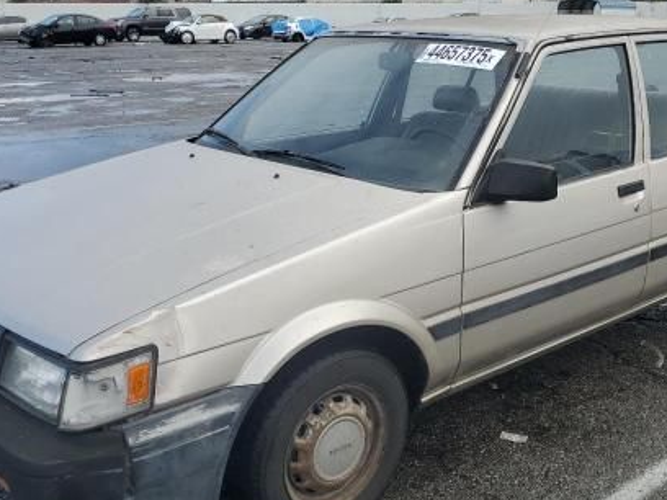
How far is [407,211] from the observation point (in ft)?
9.24

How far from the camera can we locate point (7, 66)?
25.5 metres

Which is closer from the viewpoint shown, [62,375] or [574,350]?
[62,375]

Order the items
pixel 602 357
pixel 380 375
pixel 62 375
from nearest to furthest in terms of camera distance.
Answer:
pixel 62 375
pixel 380 375
pixel 602 357

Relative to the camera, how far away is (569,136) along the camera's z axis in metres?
3.45

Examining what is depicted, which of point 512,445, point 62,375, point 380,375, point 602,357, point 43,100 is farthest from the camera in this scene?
point 43,100

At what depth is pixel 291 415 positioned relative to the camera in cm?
256

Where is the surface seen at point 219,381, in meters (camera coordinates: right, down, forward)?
(-0.32, 0.37, 2.40)

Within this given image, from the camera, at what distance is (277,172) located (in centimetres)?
324

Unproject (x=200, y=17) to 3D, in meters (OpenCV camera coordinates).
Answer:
(-6.38, -11.17, 41.21)

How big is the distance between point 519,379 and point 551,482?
3.05 ft

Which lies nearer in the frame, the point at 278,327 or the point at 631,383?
the point at 278,327

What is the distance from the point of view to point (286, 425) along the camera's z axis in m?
2.56

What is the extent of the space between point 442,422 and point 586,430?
2.03 feet

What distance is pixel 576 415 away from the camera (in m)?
3.72

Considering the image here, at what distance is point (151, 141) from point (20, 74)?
13.3 m

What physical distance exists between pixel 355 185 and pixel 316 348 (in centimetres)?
69

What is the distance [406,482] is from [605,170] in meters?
1.53

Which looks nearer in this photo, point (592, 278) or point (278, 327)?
point (278, 327)

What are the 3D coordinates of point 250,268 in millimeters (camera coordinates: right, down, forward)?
(-242, 56, 2490)

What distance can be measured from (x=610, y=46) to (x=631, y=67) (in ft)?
0.51

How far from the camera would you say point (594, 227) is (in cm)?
342

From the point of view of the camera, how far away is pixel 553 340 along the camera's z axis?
3508mm
